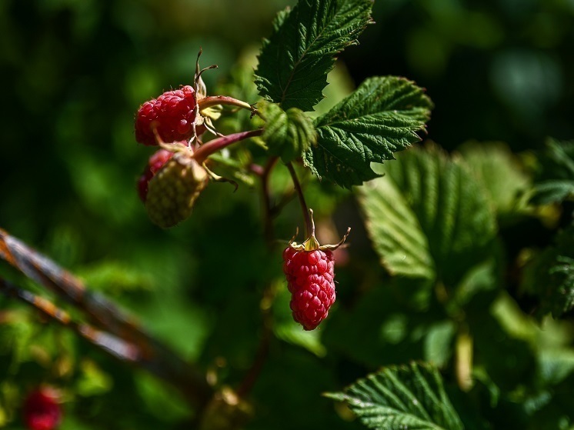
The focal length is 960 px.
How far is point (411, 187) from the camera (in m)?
0.363
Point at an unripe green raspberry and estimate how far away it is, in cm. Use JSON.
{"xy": [175, 190], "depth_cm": 25.5}
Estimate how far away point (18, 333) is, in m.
0.368
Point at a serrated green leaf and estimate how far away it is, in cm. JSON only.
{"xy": [428, 216], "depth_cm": 36.0}
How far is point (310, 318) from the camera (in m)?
0.272
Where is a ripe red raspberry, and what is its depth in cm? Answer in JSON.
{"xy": [311, 278], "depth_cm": 27.3}
